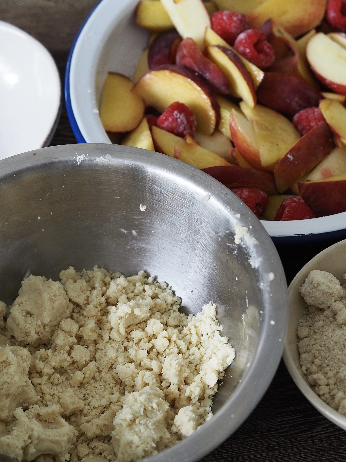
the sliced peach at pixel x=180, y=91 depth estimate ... 453 mm
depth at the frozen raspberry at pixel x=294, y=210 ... 414 mm
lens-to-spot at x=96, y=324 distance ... 374 mm
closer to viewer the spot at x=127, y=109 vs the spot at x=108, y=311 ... The spot at x=108, y=311
